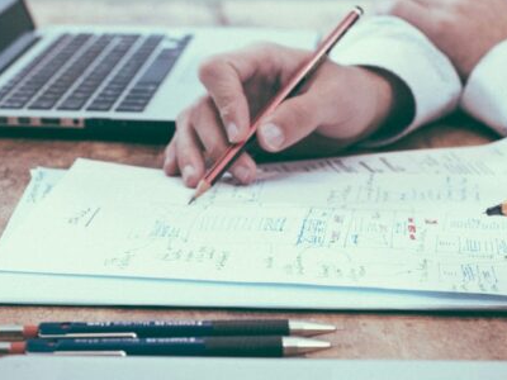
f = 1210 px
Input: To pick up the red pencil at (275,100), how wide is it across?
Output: Approximately 0.6 cm.
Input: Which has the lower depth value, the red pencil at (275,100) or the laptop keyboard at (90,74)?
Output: The red pencil.
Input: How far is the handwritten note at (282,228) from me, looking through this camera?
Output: 62.5 cm.
